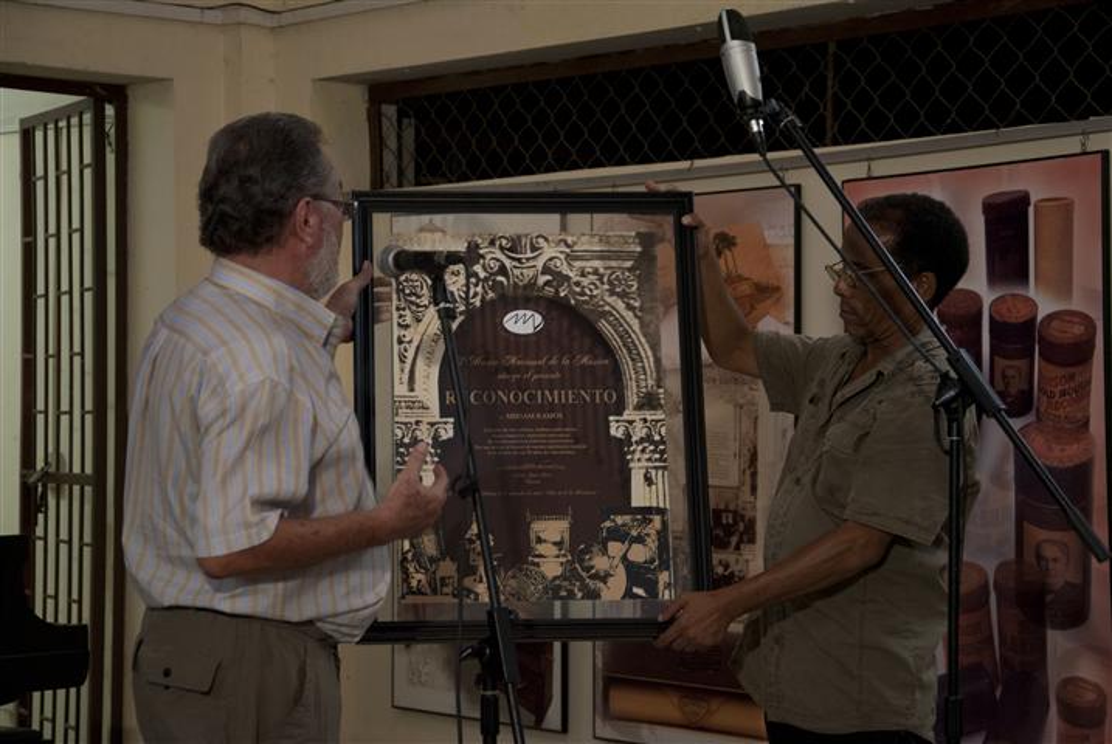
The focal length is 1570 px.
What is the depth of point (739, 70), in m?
2.33
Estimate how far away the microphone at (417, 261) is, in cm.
267.8
